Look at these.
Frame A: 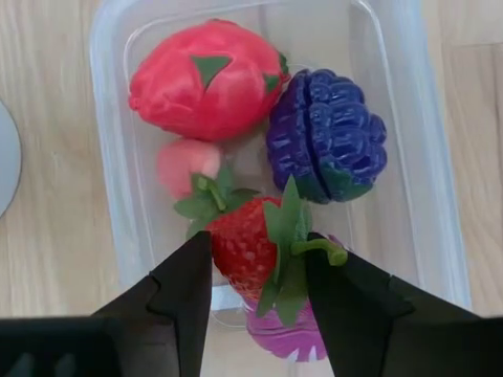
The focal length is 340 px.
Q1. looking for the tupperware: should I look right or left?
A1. right

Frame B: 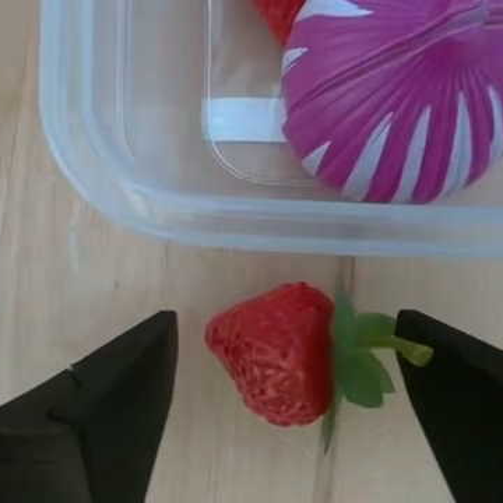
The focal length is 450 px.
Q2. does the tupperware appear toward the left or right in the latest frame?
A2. left

